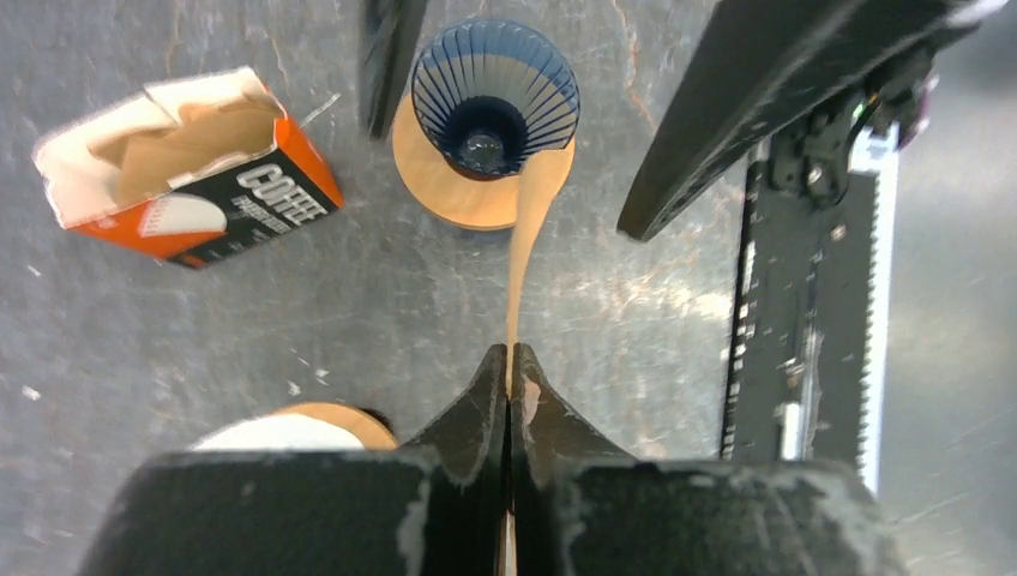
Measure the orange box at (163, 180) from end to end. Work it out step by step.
Actual span: about 14.6 cm
Endpoints: (60, 225), (297, 124)
Span in the image = sqrt((297 - 60)^2 + (225 - 124)^2) = 258 px
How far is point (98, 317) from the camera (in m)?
0.416
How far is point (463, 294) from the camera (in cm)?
43.4
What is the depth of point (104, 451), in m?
0.402
